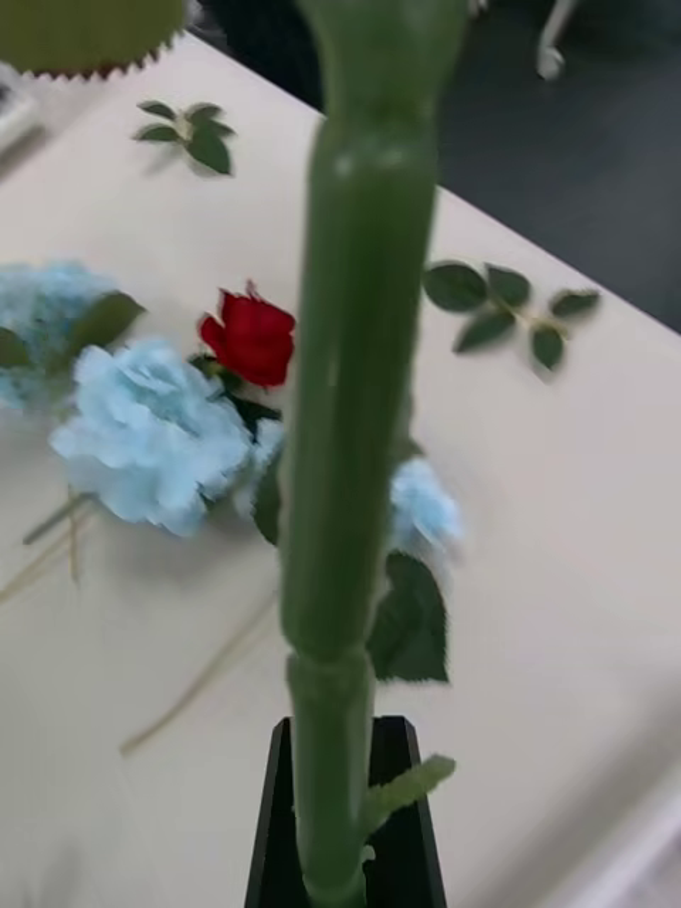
### Suppose the robot wants the blue flower located at [142, 430] to leave its view as fast as possible. Should it rotate the camera right or left?
Options: left | right
right

### If columns are counted from the image's right edge, is the blue flower located at [142, 430]'s column number minus the rose located at [251, 338]'s negative or positive?
Options: negative | positive
positive

### Would the gripper need to open wider for the blue flower located at [142, 430] than for the rose located at [251, 338]?
Options: yes | no
yes

